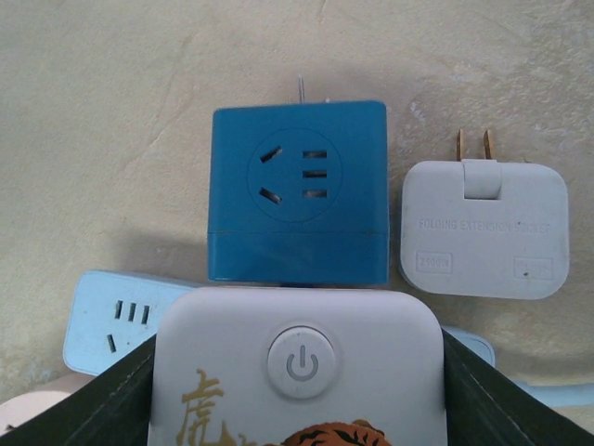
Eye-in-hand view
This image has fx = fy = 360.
**Question:** I want to know how far pixel (x=77, y=97) is from the camera.
**Answer:** 20.1 cm

**Question:** Find the difference in distance from the camera, the dark blue cube socket @ (x=297, y=191) versus the white adapter @ (x=297, y=372).
**Answer:** 5.0 cm

**Question:** For the log: distance between the white folding plug @ (x=483, y=227) and the white adapter @ (x=297, y=372)?
**Answer:** 11.4 cm

**Question:** Relative to the camera, is the white folding plug @ (x=483, y=227) farther off than pixel (x=130, y=192)? (yes/no)
**Answer:** no

